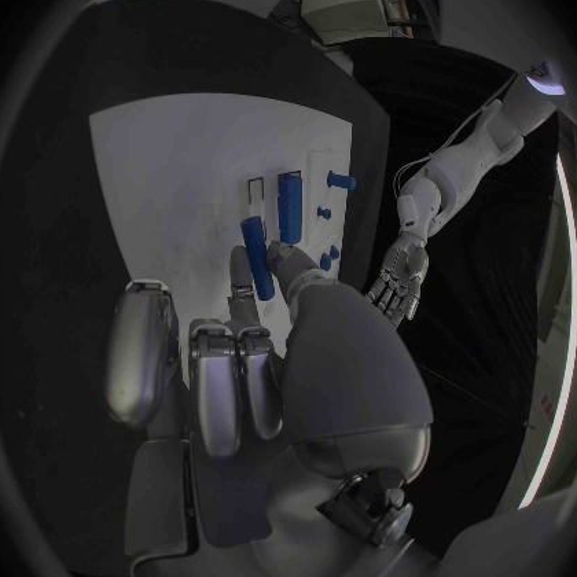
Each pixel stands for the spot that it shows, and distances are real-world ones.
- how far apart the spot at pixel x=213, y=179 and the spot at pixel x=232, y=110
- 5.5 cm
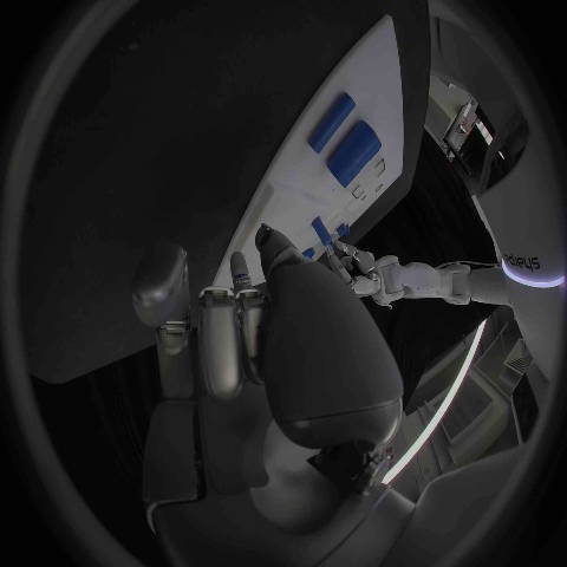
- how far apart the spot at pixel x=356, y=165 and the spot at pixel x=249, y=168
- 11.1 cm
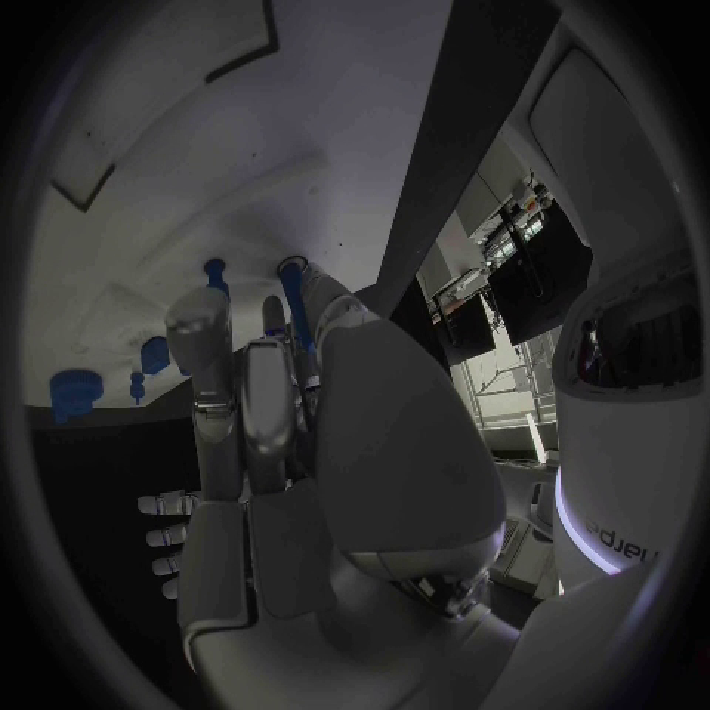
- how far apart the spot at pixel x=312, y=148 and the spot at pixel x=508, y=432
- 447.1 cm
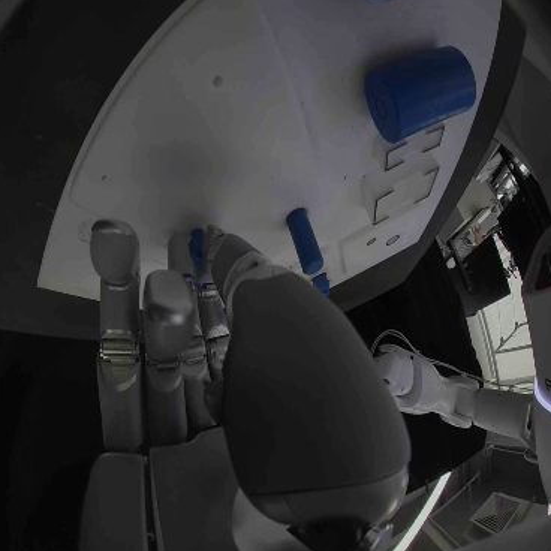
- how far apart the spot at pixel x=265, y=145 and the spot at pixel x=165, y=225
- 6.9 cm
